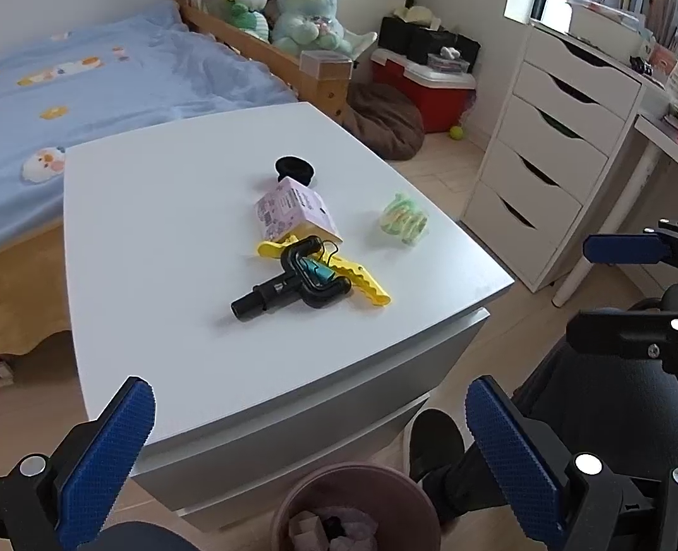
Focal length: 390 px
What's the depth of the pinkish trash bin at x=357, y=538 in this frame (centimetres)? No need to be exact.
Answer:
The depth is 52 cm.
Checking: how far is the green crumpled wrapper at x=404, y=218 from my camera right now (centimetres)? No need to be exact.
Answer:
I'd estimate 33 cm.
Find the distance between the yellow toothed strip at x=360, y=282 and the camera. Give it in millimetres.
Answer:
Depth: 284 mm.
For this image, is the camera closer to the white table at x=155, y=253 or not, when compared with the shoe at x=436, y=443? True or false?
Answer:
True.
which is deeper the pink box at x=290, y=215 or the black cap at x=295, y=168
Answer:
The black cap sits farther back.
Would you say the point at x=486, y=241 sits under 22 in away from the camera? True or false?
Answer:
False.
